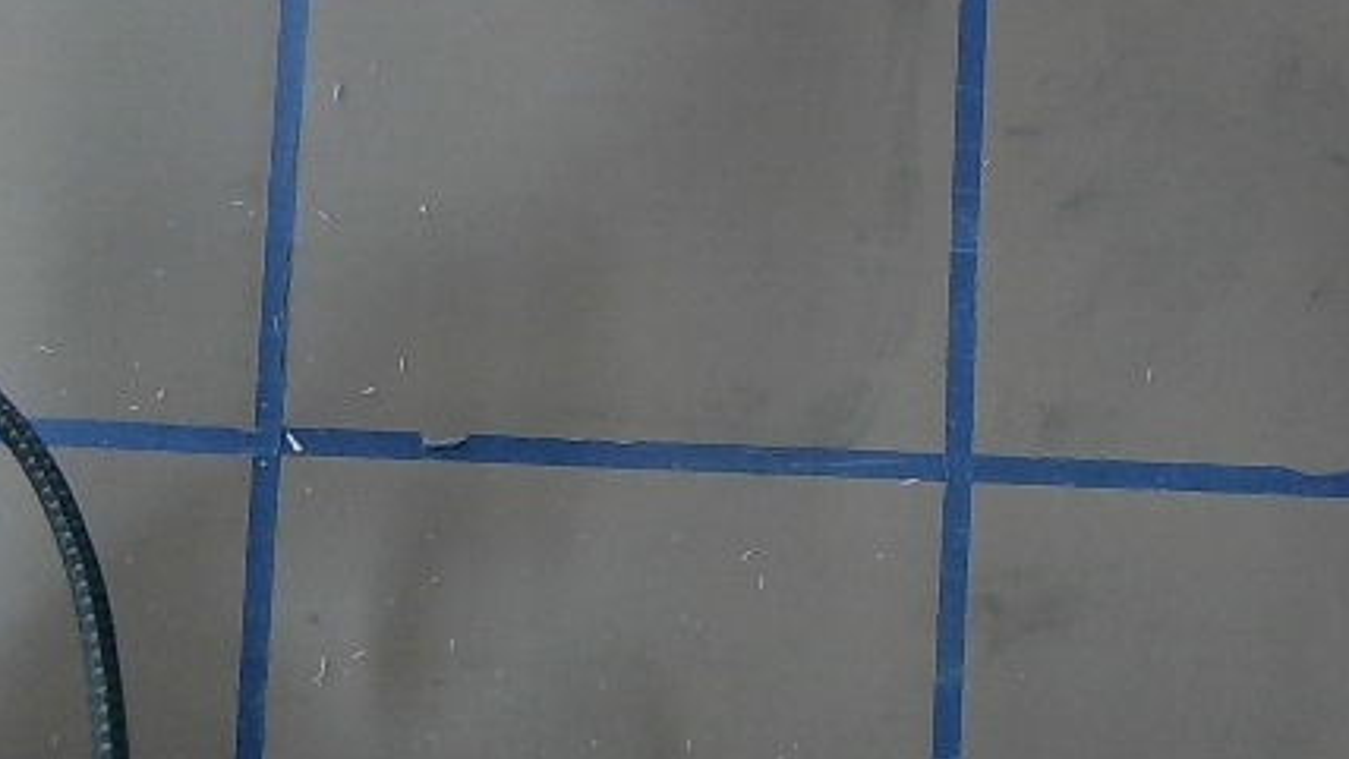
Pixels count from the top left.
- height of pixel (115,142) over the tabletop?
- About 0.0 centimeters.
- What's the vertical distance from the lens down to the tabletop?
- About 51.6 centimeters.
